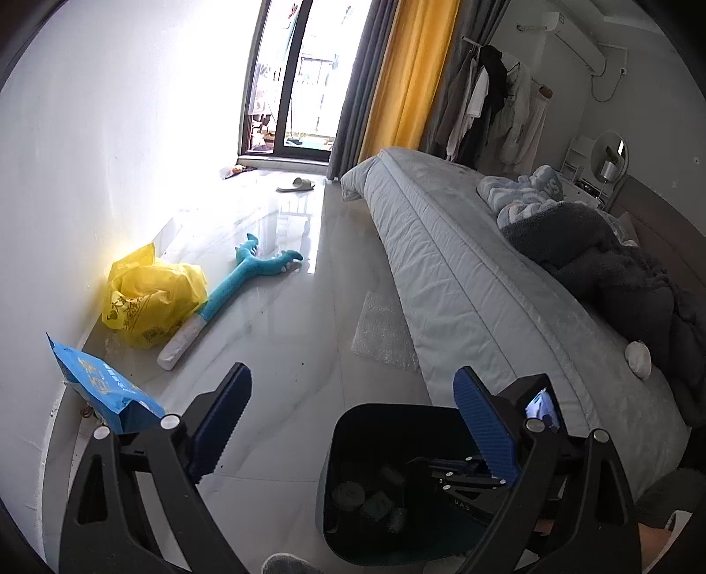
When the spot at (218, 122) and the spot at (367, 111) are compared by camera distance, the farther is the spot at (367, 111).
The camera sees the spot at (239, 219) at a depth of four feet.
The depth gap between the spot at (170, 254) and the farther spot at (317, 197) is two feet.
The estimated depth of the spot at (344, 137) from the camera is five feet.
